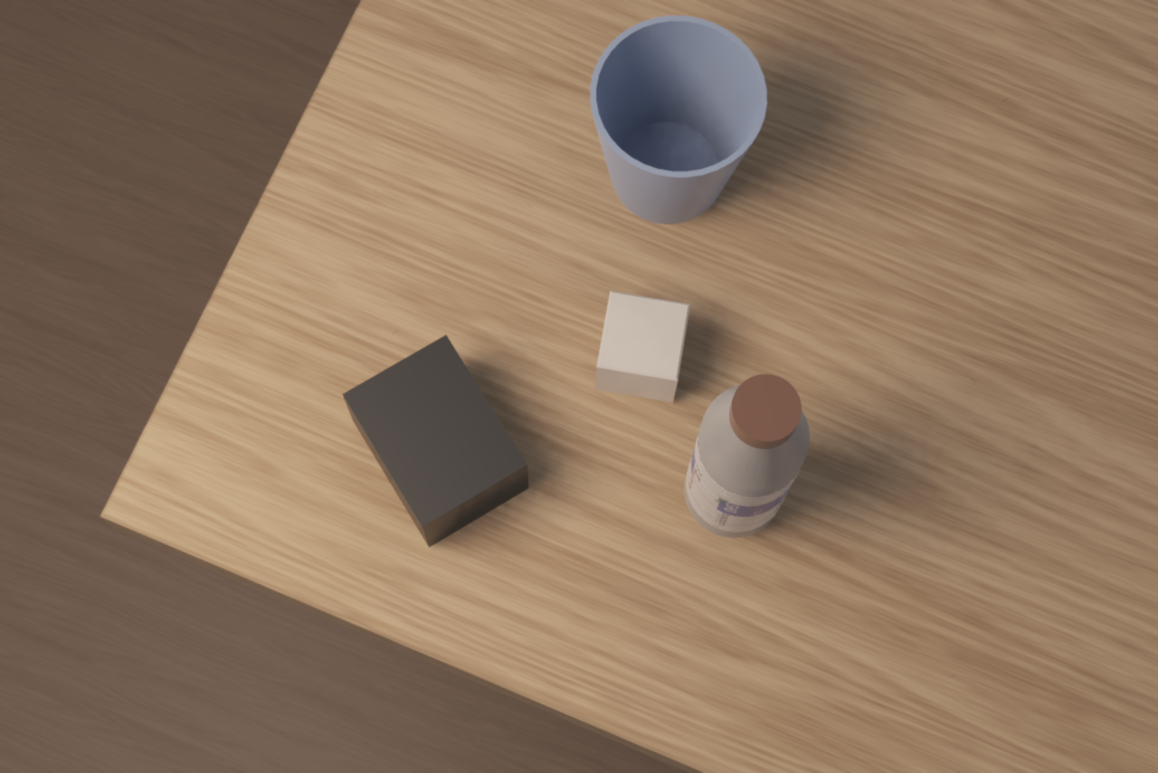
As the crow flies, point (678, 434) to the bottle at (746, 456) is 5.4 in.
Along the camera's viewing axis, the cup at (676, 114) is 38.4 in out.
Point (716, 171) has a depth from the camera of 34.7 in.
The camera's distance to the bottle at (746, 456) comes out to 31.6 in.
